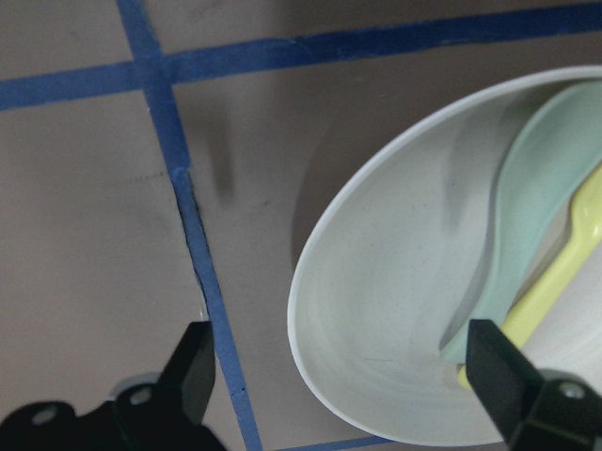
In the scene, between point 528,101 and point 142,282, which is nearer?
point 528,101

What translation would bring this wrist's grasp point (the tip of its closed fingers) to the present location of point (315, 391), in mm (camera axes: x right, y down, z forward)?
(-8, 37, 39)

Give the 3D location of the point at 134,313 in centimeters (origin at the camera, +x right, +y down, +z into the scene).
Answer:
(-8.1, 4.2, 20.4)

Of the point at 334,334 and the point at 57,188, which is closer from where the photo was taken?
the point at 57,188

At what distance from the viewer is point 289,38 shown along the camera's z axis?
0.490ft

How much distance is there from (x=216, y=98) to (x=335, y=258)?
0.264 feet

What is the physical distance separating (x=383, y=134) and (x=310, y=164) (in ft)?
0.099

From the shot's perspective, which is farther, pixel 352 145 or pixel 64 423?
pixel 352 145

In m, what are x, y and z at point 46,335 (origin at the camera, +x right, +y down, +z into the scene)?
(-0.123, 0.053, 0.206)

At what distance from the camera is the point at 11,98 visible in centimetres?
15.1

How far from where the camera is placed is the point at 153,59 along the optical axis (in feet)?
0.488

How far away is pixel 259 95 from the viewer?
158mm

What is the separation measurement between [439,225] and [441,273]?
2.6 centimetres

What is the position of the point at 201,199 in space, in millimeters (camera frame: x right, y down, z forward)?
(-43, -10, 177)

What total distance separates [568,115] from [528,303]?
0.309 feet

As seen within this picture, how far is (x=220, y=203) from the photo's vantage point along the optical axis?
179 mm

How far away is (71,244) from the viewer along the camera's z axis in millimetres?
182

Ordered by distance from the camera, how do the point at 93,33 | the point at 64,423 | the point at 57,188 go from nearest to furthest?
the point at 64,423, the point at 93,33, the point at 57,188

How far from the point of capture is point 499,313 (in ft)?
0.644

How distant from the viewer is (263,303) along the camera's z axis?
0.208 metres

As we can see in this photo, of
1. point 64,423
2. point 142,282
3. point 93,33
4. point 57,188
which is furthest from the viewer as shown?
point 142,282

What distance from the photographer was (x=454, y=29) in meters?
0.153

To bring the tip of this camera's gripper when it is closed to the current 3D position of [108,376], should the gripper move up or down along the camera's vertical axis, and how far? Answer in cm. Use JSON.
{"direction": "down", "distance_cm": 3.9}

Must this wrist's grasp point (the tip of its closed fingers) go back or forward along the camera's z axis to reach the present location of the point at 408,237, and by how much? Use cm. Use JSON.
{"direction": "forward", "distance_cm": 3.1}

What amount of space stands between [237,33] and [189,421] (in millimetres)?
120

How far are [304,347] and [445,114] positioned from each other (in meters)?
0.112

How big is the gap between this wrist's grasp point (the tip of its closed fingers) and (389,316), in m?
0.061
